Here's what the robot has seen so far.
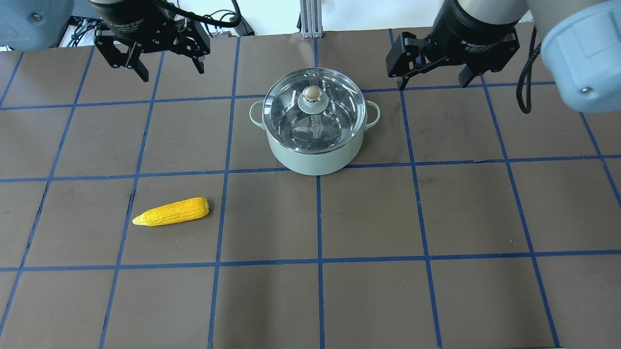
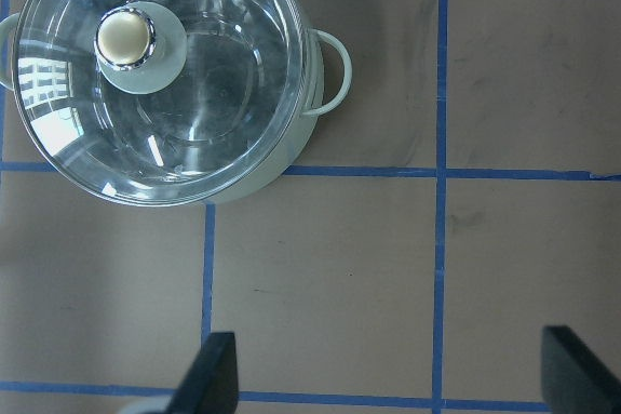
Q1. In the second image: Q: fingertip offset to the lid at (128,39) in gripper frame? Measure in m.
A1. 0.165 left / 0.121 up / 0.198 forward

